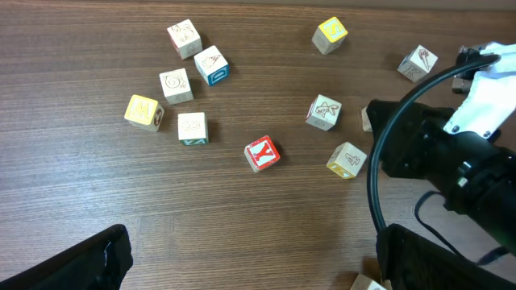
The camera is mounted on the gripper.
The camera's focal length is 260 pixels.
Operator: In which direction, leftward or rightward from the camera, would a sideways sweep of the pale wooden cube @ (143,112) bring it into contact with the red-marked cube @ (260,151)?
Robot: rightward
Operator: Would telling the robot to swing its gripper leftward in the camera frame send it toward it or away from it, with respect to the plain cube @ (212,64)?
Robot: toward it
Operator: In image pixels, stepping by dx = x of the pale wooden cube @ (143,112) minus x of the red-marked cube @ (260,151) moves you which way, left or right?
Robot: left
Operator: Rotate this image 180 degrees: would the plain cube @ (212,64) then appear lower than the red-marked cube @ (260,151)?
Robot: yes
